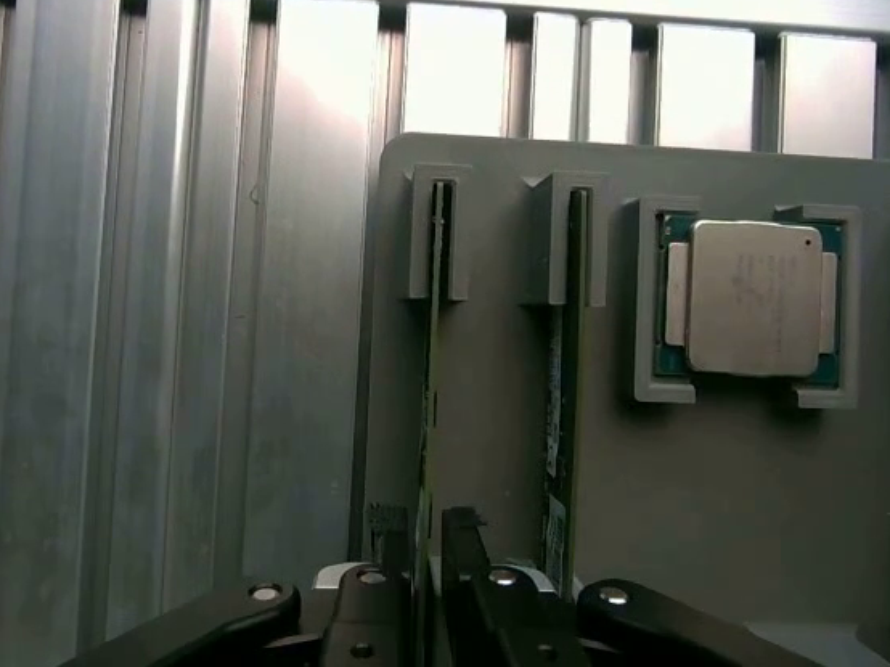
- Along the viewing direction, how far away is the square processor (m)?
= 0.174
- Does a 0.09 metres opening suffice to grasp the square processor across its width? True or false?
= True.
